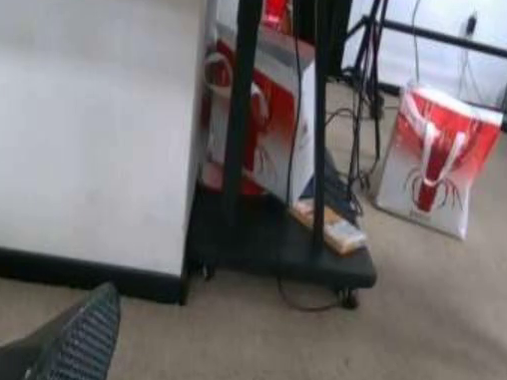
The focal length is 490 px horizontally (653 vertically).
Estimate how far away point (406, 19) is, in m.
2.826
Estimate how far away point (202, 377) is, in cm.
82.9
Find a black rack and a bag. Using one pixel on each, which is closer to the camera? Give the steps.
Black rack: at (252, 235), depth ≈ 106.7 cm
Bag: at (444, 138), depth ≈ 140.3 cm
Compare the depths: 106.7 < 140.3
Closer: black rack
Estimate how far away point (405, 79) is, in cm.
291.5
